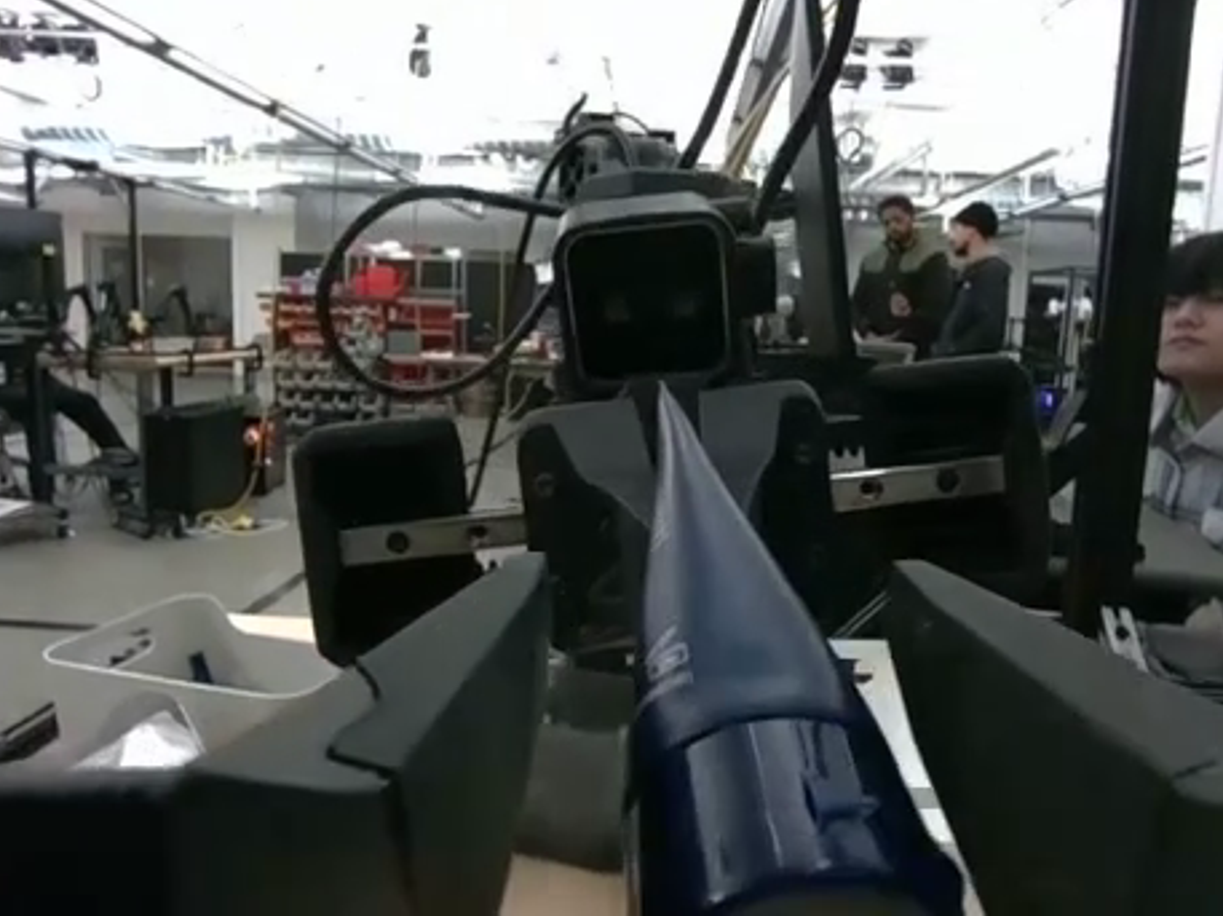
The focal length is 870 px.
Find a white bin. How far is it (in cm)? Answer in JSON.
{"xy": [172, 649], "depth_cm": 62.2}
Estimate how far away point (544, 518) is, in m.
0.200
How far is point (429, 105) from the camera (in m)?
4.710
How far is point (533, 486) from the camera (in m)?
0.201
